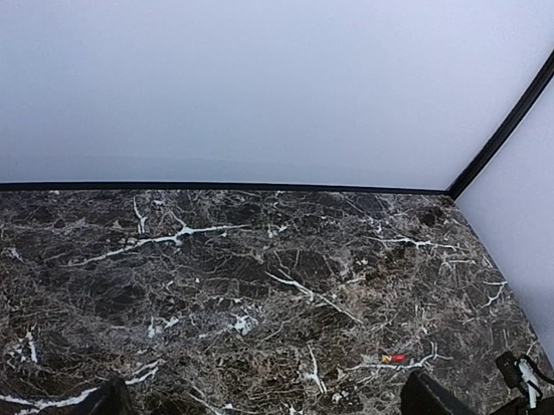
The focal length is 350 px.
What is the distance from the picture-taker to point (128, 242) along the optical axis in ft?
1.467

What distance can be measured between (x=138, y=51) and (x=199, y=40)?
0.081m

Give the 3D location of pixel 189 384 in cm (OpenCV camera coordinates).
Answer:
(-9.9, 20.3, 35.1)

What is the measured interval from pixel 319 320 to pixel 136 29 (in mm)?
463

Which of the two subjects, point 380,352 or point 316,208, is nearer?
point 380,352

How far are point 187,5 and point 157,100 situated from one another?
0.145m

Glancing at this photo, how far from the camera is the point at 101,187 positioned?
492 mm

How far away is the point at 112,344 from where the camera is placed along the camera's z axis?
0.346m

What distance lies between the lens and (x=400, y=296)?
56.7 centimetres

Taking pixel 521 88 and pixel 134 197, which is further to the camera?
pixel 521 88

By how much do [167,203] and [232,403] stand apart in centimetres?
31.2

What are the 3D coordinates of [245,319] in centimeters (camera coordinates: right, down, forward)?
(-4.0, 14.7, 43.8)

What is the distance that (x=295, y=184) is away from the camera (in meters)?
0.696

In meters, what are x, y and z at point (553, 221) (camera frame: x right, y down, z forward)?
(0.707, 0.031, 0.687)

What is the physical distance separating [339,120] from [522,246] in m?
0.632

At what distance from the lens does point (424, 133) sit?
0.715 metres

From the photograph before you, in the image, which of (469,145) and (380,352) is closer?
(380,352)

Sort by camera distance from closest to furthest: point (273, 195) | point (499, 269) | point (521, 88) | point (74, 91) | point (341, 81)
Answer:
point (74, 91) → point (341, 81) → point (273, 195) → point (521, 88) → point (499, 269)

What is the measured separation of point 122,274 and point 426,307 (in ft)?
1.669

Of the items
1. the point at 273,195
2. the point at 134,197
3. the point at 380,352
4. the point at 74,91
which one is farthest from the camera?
the point at 273,195

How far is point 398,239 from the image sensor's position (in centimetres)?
67.3

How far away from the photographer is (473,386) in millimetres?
482

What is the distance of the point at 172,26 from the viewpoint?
0.379 metres
